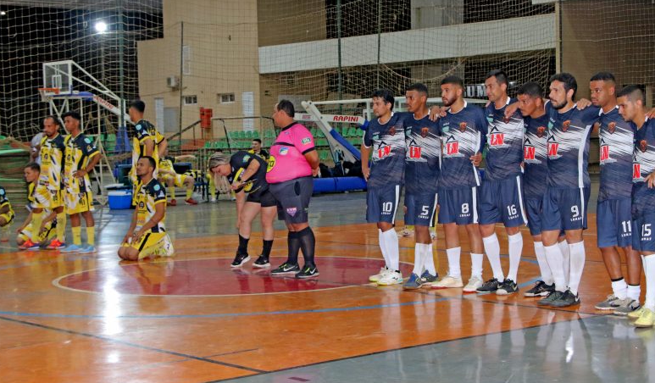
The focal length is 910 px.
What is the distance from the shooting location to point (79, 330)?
766cm

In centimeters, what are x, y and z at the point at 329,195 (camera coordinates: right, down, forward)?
(5, 11, 2661)

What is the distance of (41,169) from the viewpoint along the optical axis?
570 inches

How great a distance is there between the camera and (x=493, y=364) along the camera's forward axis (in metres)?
6.01

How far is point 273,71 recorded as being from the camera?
4175cm

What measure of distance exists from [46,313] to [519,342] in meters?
4.43

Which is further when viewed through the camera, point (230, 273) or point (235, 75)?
point (235, 75)

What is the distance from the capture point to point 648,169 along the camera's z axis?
24.8 feet

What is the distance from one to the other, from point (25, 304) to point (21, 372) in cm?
303

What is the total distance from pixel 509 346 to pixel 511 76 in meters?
30.7

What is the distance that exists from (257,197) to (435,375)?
632 centimetres

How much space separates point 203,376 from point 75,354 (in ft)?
4.34

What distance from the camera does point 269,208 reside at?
11.7 m

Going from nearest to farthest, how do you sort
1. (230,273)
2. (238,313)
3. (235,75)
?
1. (238,313)
2. (230,273)
3. (235,75)

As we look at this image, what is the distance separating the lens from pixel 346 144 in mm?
28545

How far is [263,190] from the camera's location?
11704 millimetres

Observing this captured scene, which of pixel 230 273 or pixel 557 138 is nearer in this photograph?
pixel 557 138

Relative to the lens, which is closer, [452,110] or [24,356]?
[24,356]

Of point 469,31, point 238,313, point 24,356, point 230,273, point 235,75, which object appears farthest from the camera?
point 235,75

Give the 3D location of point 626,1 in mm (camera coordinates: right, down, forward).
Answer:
(11150, -7092, 33786)

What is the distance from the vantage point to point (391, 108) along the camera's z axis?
395 inches

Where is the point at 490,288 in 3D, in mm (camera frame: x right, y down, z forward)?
(1645, 981, 9208)

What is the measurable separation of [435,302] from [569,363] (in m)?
2.73
